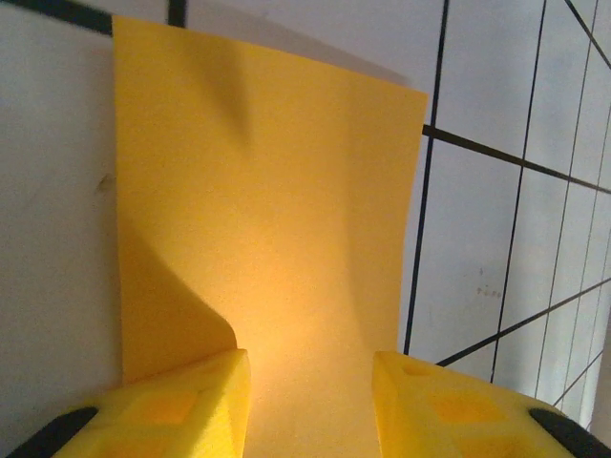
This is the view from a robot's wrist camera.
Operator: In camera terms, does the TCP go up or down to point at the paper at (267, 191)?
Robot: Up, toward the paper at (267, 191).
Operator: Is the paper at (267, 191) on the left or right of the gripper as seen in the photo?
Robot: The paper at (267, 191)? left.
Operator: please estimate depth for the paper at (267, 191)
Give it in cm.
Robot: Somewhere near 9.3 cm.
